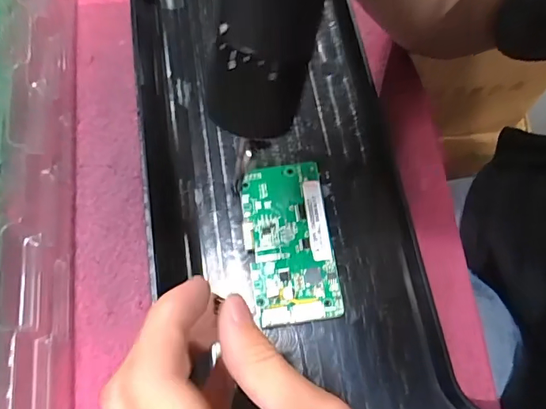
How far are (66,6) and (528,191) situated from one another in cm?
40.4

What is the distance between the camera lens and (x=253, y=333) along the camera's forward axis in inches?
6.18

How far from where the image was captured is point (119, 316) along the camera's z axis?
252 millimetres

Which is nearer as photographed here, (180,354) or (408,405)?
(180,354)

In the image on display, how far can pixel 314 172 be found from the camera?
10.83 inches

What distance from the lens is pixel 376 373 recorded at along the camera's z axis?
0.755 ft

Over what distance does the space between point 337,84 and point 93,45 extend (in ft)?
0.58

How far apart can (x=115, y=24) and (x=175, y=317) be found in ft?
0.89

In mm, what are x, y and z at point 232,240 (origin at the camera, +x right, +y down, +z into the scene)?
(-23, 23, 261)

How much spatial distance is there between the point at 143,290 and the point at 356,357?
0.415 ft

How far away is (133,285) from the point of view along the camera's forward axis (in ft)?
0.85

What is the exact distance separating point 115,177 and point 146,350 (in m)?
0.18

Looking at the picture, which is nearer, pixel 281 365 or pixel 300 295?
pixel 281 365

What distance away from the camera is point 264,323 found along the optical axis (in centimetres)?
23.5

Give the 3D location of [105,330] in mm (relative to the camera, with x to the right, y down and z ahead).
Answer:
(-93, 72, 249)

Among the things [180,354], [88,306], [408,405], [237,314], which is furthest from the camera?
[88,306]

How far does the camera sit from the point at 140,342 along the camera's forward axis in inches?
5.11

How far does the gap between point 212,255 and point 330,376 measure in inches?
3.75

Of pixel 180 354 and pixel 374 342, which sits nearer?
pixel 180 354

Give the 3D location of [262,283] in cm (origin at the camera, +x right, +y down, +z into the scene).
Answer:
(-0.6, 4.5, 24.7)

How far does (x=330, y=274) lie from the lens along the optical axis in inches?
9.71

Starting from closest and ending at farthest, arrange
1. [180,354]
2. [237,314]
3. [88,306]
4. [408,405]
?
[180,354]
[237,314]
[408,405]
[88,306]

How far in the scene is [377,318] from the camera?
0.24 m
